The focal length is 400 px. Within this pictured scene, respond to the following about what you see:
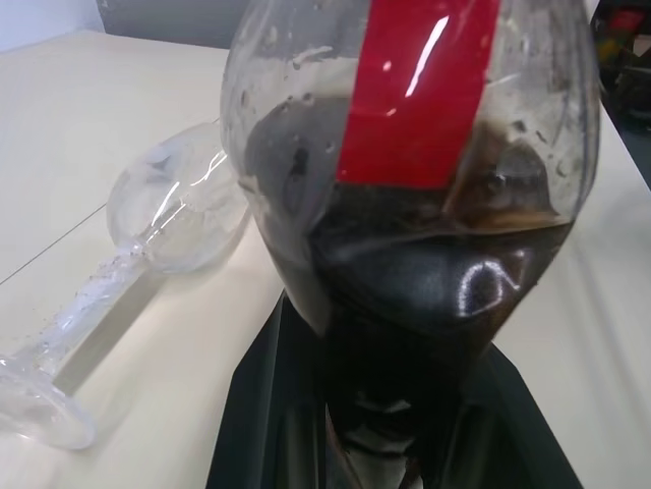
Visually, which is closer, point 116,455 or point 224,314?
point 116,455

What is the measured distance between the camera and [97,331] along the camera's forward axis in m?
0.205

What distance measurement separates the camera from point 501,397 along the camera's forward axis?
0.063 meters

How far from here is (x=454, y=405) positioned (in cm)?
6.4

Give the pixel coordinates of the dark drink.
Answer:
(427, 295)

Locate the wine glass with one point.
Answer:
[153,245]

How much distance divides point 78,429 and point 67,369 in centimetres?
3.6

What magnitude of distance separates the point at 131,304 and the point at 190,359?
5.3cm

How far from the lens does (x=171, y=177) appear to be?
0.218 metres

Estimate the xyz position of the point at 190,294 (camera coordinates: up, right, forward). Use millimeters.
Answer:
(-28, -76, 228)

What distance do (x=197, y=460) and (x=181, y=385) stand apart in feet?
0.120

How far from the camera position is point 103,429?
6.63 inches

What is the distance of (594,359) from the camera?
202 mm

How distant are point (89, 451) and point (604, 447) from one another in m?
0.216

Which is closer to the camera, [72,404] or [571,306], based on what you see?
[72,404]

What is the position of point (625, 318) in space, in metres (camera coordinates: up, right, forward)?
(-0.041, 0.170, 0.223)

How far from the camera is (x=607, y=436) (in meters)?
0.173

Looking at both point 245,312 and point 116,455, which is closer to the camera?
point 116,455

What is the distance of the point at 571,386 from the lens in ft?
0.626
